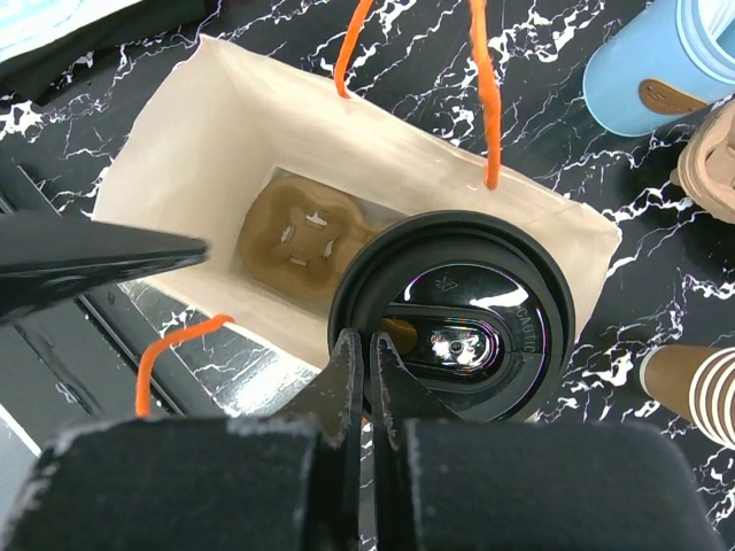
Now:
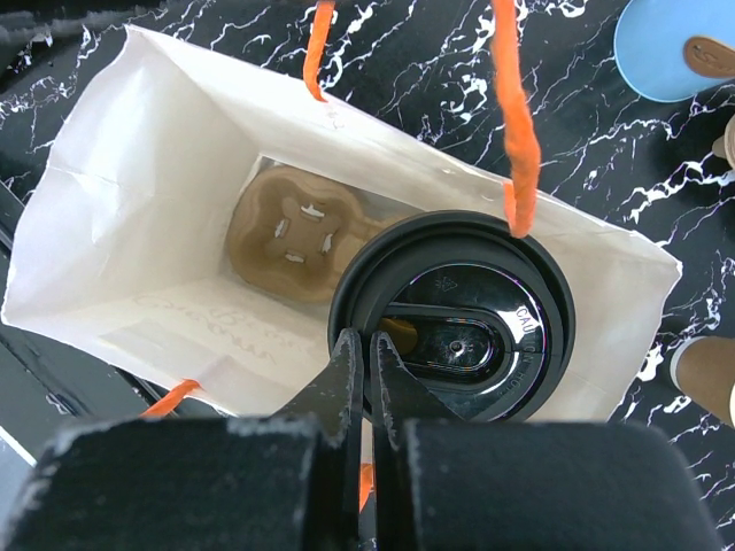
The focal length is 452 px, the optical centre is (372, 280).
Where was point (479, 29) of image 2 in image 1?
[467, 68]
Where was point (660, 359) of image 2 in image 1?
[630, 366]
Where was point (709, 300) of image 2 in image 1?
[672, 312]
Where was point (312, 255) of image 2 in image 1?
[315, 259]
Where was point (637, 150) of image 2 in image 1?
[605, 177]
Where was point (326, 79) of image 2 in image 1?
hidden
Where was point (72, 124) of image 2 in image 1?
[152, 106]
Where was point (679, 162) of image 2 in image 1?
[641, 188]
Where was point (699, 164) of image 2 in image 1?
[659, 191]
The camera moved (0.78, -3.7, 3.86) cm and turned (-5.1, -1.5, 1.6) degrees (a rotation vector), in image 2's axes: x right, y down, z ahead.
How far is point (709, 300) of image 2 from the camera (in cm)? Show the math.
In image 1: (672, 312)
Lens distortion: small
Without the rotation = (672, 312) rotated by (5.1, 1.5, -1.6) degrees = (689, 263)
Disparity in y = 263 - 300 = -37 px
Pixels from centre = 263 - 280 = -17 px
Depth = (focal length * move down - pixels from centre * move ahead) / disparity = (452 * (-3.7) - (-17) * 3.86) / (-37) = (-1672.4 - (-65.62)) / (-37) = -1606.78 / (-37) = 43.4 cm
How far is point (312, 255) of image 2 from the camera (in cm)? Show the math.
In image 1: (315, 259)
Lens distortion: small
Without the rotation = (315, 259) rotated by (5.1, 1.5, -1.6) degrees = (325, 220)
Disparity in y = 220 - 255 = -35 px
Pixels from centre = 220 - 280 = -60 px
Depth = (focal length * move down - pixels from centre * move ahead) / disparity = (452 * (-3.7) - (-60) * 3.86) / (-35) = (-1672.4 - (-231.6)) / (-35) = -1440.8 / (-35) = 41.2 cm
